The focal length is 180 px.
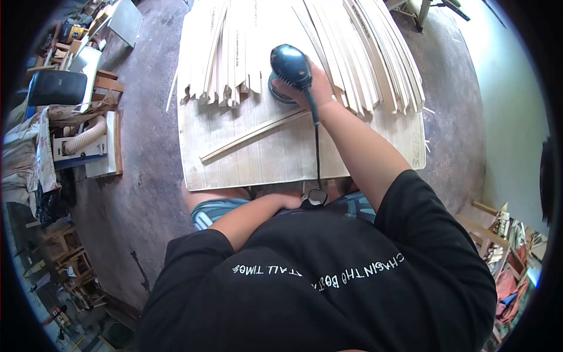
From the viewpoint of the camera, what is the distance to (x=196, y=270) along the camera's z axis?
21.5 cm

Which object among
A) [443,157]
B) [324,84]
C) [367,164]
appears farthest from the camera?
[443,157]

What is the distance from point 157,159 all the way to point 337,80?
1.280 m

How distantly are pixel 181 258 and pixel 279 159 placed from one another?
1.084ft

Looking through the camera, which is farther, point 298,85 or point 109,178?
point 109,178

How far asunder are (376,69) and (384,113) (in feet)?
0.412

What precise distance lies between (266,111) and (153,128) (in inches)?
44.45

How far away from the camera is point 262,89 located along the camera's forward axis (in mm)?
436

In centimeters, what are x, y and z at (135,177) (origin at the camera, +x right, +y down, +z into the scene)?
(-120.9, -3.9, 119.2)

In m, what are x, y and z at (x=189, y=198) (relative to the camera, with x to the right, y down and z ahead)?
(-0.282, 0.054, 0.537)

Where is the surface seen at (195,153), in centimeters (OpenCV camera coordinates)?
(-23.6, -8.3, 48.7)

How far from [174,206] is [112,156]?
842 mm

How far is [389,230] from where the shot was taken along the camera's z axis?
0.695 feet

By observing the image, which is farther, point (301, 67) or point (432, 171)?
point (432, 171)

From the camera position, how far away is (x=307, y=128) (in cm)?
44.5

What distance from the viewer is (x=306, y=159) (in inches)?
18.14

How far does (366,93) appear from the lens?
1.252 ft

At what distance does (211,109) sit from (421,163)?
648 mm

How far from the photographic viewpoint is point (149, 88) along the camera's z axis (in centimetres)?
104.0

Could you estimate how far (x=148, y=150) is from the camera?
113.2cm

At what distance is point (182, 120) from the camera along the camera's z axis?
47.8 centimetres

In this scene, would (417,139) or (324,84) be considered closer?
(324,84)

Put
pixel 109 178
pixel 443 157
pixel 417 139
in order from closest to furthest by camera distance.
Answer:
pixel 417 139 → pixel 443 157 → pixel 109 178
